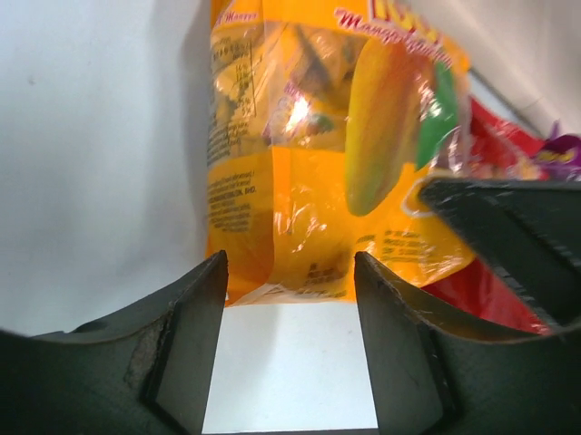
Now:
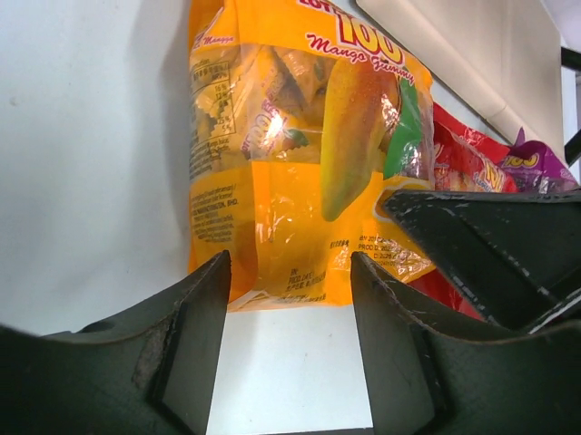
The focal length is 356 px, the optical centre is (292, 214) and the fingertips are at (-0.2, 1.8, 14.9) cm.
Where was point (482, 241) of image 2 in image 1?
[526, 231]
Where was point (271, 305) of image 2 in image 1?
[290, 300]
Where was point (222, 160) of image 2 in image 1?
[241, 146]
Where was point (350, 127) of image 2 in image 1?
[380, 113]
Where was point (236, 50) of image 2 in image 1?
[259, 28]
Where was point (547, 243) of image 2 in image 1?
out of view
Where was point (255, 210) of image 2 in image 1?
[274, 199]
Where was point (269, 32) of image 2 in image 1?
[294, 7]
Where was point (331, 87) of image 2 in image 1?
[360, 69]
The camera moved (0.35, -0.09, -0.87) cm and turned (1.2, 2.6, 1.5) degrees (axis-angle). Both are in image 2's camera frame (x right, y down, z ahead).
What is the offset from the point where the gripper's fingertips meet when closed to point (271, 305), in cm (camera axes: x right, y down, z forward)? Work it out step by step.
In image 1: (290, 300)
Lens distortion: small
Without the rotation = (290, 300) rotated by (-1.2, -2.6, -1.5) degrees = (276, 308)
Shift in x = 276 - 271 = 5 px, too small to triangulate
Estimated depth ≈ 14.7 cm
Right of the camera = (x - centre x) × depth / focal length = (271 - 292) × 14.7 / 356 = -0.9 cm
Down from the camera = (y - centre y) × depth / focal length = (305 - 214) × 14.7 / 356 = 3.8 cm
From the fingertips = (right, down, depth) - fingertips = (-0.9, 3.8, 14.7) - (-0.2, 1.8, 14.9) = (-0.7, 2.0, -0.2) cm
Between the fingers? maybe
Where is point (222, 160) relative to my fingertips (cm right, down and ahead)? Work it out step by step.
In image 1: (241, 146)
Lens distortion: small
Without the rotation = (241, 146) rotated by (-1.2, -2.6, -1.5) degrees = (223, 155)
Shift in y = 155 - 160 = -5 px, too small to triangulate
Estimated depth ≈ 13.6 cm
Right of the camera = (x - centre x) × depth / focal length = (222 - 292) × 13.6 / 356 = -2.7 cm
Down from the camera = (y - centre y) × depth / focal length = (160 - 214) × 13.6 / 356 = -2.1 cm
From the fingertips = (right, down, depth) - fingertips = (-2.7, -2.1, 13.6) - (-0.2, 1.8, 14.9) = (-2.5, -3.9, -1.3) cm
Between the fingers? no
